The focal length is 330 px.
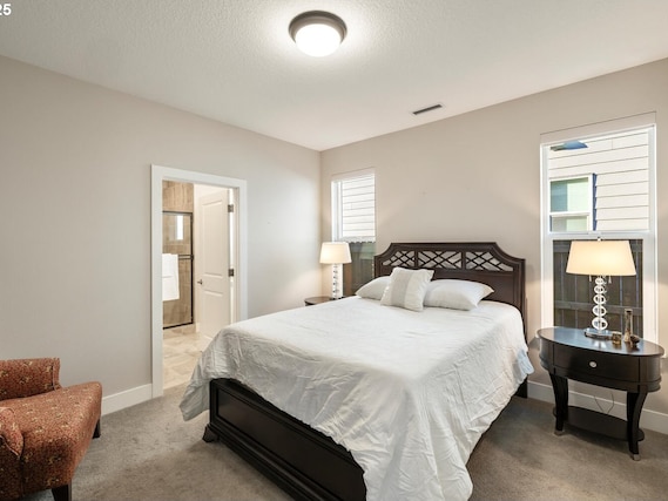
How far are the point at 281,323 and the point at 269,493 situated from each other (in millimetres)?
979

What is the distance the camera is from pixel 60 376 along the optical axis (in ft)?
8.36

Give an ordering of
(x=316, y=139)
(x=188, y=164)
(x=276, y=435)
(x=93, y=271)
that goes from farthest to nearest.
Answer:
(x=316, y=139) > (x=188, y=164) > (x=93, y=271) > (x=276, y=435)

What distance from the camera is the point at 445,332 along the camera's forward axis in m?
2.11

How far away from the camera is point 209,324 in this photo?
4.33 meters

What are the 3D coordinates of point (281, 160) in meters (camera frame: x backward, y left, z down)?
(-4.20, 0.67, -1.14)

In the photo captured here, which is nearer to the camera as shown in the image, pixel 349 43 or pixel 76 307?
pixel 349 43

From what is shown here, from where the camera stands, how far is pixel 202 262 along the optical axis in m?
4.58

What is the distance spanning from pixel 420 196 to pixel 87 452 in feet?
11.8

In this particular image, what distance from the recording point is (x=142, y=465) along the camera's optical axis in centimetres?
208

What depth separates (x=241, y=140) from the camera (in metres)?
3.76

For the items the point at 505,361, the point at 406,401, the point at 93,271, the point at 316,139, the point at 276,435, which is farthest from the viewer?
the point at 316,139

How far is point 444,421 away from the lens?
146cm

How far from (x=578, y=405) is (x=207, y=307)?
4.08 m

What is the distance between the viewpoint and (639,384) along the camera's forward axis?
2042 mm

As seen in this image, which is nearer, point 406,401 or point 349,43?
point 406,401

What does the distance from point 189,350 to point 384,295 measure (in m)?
2.92

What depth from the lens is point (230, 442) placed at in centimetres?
217

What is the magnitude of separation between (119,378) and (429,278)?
2.83 metres

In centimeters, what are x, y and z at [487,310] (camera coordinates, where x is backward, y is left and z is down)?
(-271, -125, 49)

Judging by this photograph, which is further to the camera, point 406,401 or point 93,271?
point 93,271

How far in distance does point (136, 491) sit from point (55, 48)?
2.82 m

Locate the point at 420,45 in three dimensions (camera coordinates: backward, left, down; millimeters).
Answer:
(-2200, -576, -1361)
